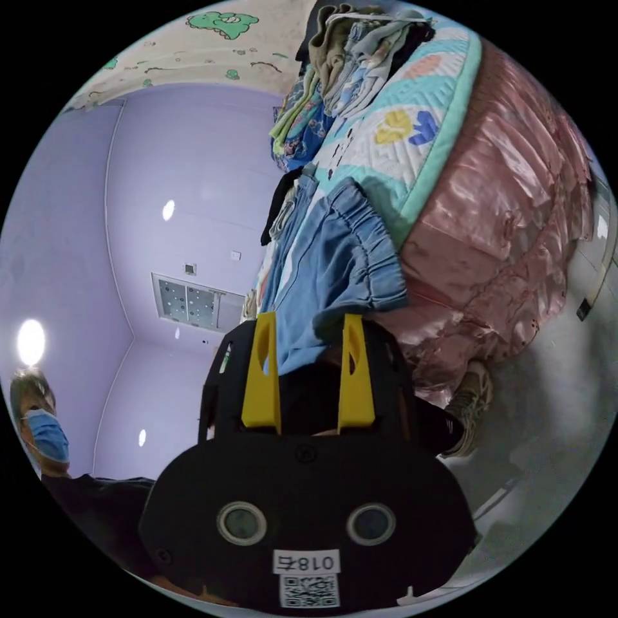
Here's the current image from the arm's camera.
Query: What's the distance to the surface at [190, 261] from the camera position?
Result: Maybe 1.79 m.
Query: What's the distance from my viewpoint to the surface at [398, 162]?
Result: 0.12 m, roughly.
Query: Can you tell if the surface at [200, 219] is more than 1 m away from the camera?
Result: Yes
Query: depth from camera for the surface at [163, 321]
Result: The surface at [163, 321] sits about 2.40 m away.
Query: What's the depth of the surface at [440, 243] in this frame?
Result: 0.15 m, roughly.
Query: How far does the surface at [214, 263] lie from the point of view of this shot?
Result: 1.86 m or so.
